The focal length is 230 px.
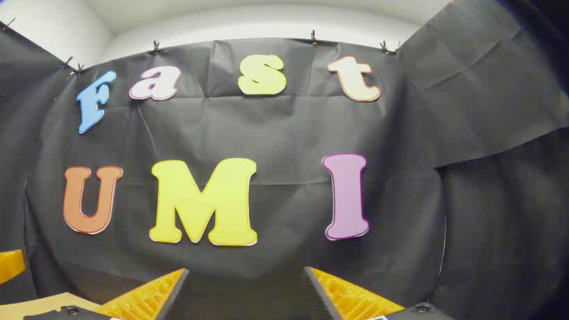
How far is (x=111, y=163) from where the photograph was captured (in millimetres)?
585

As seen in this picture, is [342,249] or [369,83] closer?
[342,249]

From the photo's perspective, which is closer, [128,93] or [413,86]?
[128,93]

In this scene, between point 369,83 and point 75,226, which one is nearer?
point 75,226

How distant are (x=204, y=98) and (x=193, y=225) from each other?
1.606ft

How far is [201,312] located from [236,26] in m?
2.211

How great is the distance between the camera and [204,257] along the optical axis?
1.760 ft

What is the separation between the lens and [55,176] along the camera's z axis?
1.495 feet

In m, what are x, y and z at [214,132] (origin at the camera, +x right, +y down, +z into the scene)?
(-0.217, -0.101, 0.668)

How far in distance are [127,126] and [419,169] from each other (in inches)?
42.88

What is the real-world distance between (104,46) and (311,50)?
94.98 inches

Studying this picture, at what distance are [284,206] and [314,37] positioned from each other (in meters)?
0.861

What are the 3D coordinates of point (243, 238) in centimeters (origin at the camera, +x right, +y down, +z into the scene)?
(-10.9, 24.5, 56.6)

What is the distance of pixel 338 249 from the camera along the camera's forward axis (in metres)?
0.610

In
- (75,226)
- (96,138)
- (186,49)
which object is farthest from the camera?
(186,49)

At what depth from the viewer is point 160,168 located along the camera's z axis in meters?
0.608

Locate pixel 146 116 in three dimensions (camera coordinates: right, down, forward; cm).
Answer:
(-47.6, -19.1, 66.0)

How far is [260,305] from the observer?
0.527 metres

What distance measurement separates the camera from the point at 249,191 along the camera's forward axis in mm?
613

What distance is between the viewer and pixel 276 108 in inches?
28.81

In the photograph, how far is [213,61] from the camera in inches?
30.62

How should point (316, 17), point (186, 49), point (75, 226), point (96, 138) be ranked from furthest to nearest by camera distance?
point (316, 17), point (186, 49), point (96, 138), point (75, 226)

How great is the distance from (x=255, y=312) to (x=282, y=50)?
1.108m
